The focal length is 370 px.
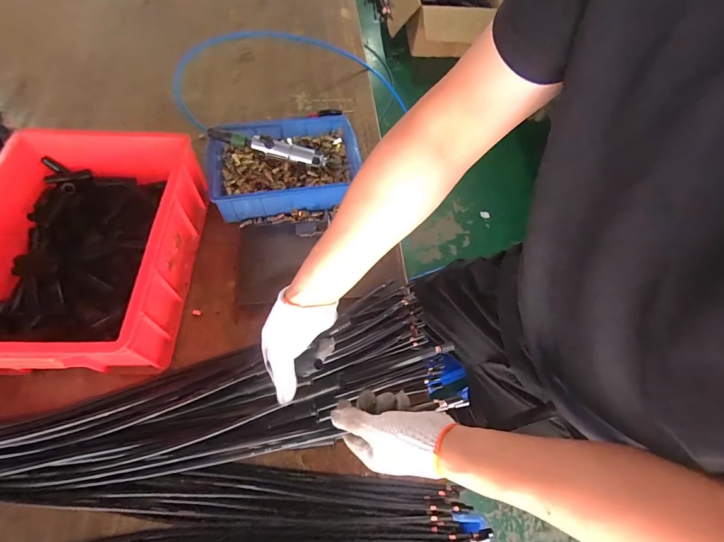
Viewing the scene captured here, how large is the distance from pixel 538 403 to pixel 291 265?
0.453 meters

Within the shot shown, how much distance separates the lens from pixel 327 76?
1.179m

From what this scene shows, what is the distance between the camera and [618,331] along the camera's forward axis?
0.921 feet

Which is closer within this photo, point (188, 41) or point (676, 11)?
point (676, 11)

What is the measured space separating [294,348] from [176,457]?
0.246m

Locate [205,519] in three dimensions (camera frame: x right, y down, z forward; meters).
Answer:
(-0.215, 0.341, 0.502)

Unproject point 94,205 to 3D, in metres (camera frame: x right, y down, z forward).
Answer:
(-0.508, -0.125, 0.696)

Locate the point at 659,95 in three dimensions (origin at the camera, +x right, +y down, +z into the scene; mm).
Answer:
(176, -104, 217)

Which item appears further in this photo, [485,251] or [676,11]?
[485,251]

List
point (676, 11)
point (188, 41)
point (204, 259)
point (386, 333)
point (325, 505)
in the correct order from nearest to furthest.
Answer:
point (676, 11), point (325, 505), point (386, 333), point (204, 259), point (188, 41)

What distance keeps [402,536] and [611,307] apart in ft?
1.356

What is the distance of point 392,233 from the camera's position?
425mm

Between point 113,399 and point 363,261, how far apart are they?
44.5 centimetres

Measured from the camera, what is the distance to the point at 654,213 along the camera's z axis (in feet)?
0.763

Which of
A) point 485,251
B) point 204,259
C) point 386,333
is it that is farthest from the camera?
point 485,251

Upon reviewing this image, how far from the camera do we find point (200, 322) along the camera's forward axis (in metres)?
0.639

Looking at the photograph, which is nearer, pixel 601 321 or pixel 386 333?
pixel 601 321

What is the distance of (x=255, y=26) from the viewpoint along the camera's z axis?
50.05 inches

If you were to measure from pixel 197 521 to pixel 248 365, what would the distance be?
21.3 centimetres

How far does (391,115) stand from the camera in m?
1.984

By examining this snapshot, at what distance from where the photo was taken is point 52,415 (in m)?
0.523

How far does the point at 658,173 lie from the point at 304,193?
572 millimetres

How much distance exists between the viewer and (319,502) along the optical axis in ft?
1.677
